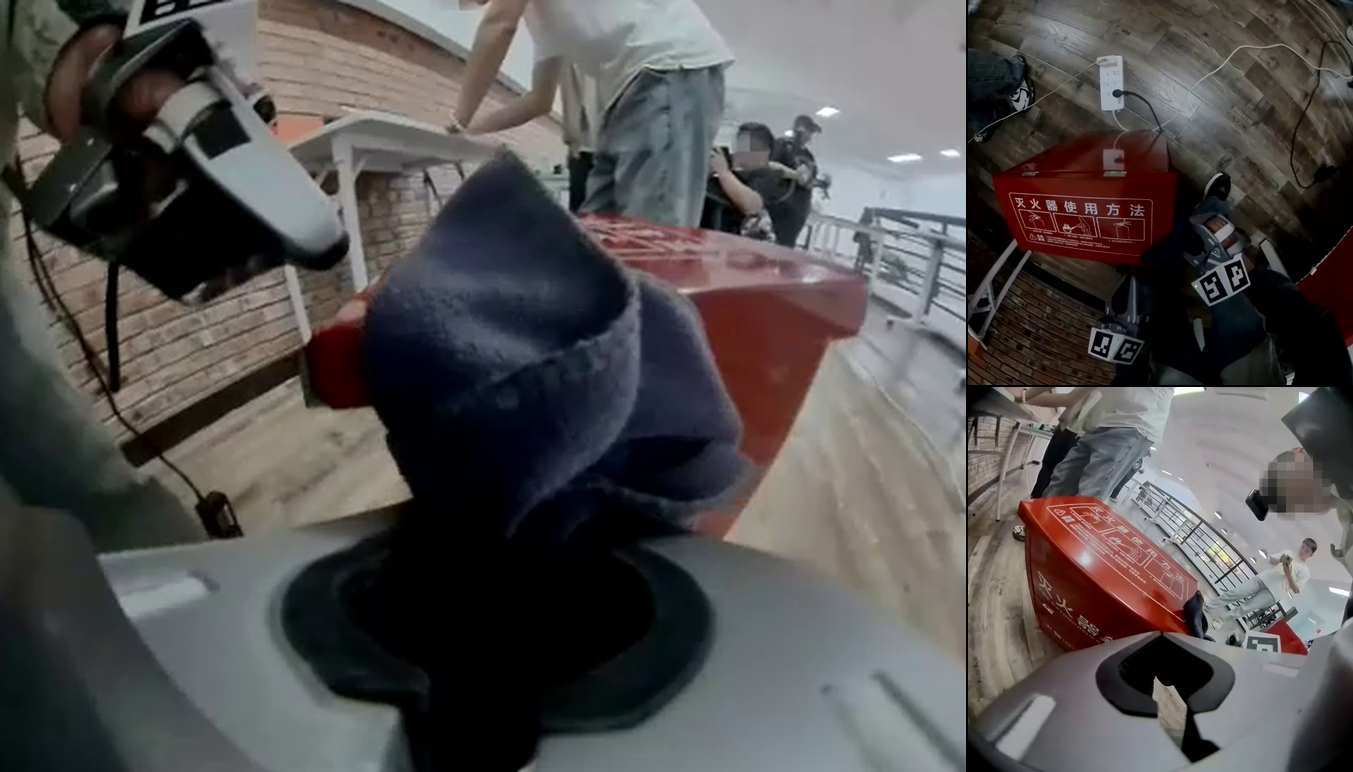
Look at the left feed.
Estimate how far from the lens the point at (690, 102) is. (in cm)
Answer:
38cm
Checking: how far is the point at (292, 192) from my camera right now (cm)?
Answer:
10cm
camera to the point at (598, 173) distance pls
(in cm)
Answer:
68cm
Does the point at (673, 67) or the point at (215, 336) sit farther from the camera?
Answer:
the point at (215, 336)
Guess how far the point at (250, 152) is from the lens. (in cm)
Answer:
8cm
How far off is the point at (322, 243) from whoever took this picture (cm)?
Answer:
11cm
